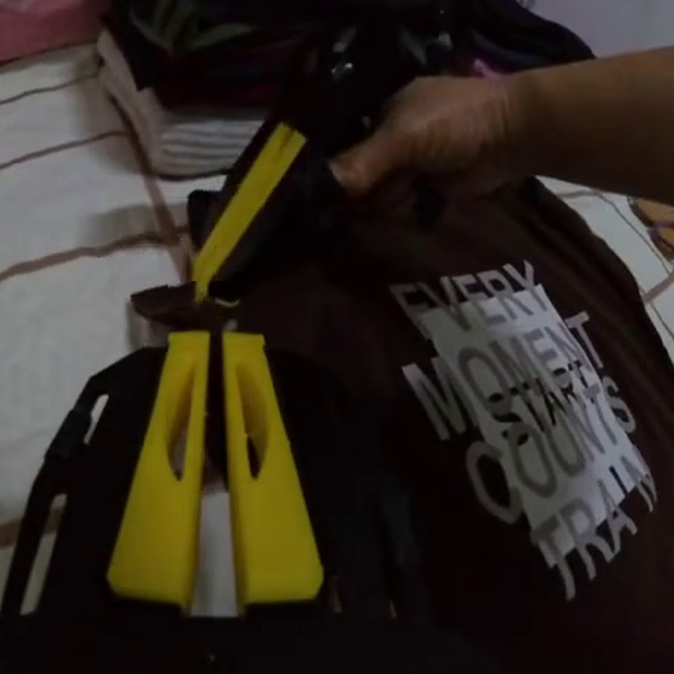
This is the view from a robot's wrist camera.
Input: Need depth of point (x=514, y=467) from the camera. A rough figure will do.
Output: 29 centimeters
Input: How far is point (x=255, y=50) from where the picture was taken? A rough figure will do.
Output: 32 centimeters
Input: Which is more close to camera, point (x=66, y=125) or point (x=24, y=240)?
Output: point (x=24, y=240)
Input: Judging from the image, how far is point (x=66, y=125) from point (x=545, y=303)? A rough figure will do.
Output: 60 centimeters
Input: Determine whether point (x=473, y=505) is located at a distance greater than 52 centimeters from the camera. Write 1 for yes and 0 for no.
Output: 0
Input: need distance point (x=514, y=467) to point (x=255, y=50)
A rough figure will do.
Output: 40 centimeters
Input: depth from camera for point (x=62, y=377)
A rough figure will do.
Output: 23 centimeters
